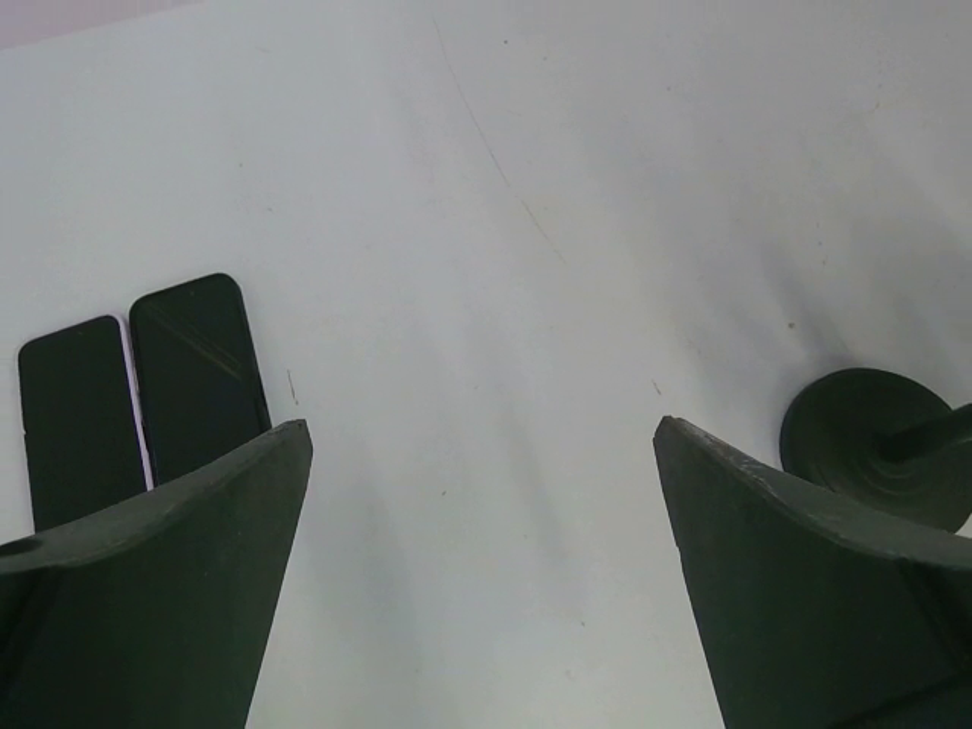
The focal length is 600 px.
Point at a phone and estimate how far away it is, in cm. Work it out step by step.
Pixel: (201, 388)
Edges: (140, 390), (257, 364)
Apparent size = sqrt((257 - 140)^2 + (390 - 364)^2) = 120 px
Actual size ≈ 7.7 cm
Distance from the camera = focal length * actual size / apparent size = 600 * 7.7 / 120 = 38.5 cm
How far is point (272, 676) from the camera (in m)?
0.332
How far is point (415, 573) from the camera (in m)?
0.351
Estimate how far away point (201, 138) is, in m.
0.480
